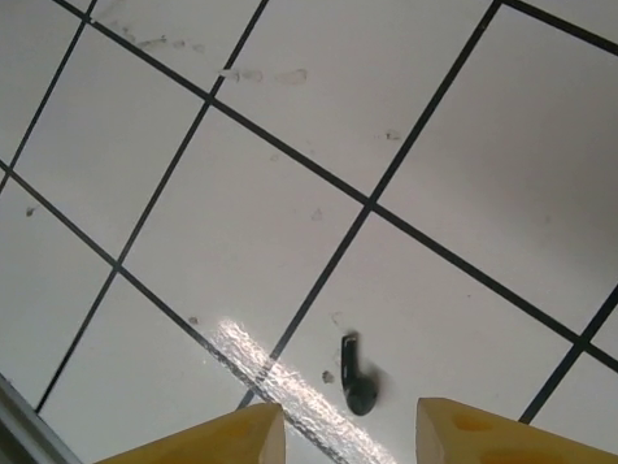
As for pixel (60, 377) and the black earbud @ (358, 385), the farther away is pixel (60, 377).
